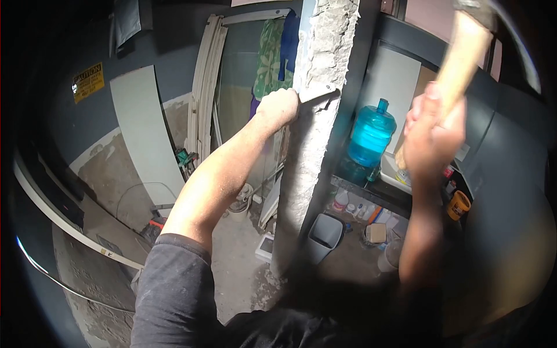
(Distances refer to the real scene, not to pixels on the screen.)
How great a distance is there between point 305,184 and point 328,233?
1.041 m

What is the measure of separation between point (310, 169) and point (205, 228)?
1.553ft

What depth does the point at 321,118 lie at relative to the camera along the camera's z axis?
51.4 cm

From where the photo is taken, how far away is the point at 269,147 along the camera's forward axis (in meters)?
1.847

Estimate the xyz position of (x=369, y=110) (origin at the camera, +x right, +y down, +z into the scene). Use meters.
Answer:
(0.539, -0.481, 1.009)

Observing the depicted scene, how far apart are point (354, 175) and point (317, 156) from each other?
0.718m

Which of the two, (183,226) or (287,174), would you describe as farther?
(287,174)

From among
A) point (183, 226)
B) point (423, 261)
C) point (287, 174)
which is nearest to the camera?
point (183, 226)

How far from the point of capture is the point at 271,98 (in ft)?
1.164

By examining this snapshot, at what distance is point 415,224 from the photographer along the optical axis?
0.205 m

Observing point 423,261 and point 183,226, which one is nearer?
point 183,226

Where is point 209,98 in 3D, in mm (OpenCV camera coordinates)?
(-805, -891, 1563)

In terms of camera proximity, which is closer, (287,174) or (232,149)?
(232,149)

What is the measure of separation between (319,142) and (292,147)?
0.106 meters

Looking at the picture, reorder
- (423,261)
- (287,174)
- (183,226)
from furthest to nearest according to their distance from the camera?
(287,174)
(423,261)
(183,226)

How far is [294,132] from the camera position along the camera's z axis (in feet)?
1.911

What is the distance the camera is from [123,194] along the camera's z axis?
3.977 feet

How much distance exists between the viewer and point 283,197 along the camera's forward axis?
2.594 ft

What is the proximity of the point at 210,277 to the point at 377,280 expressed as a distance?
5.982 feet

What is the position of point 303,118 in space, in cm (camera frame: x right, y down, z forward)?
(4.9, -20.6, 53.4)

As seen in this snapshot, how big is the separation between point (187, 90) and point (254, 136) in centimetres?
169.4

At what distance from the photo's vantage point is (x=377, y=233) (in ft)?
5.131

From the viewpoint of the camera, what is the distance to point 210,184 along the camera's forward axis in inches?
9.37
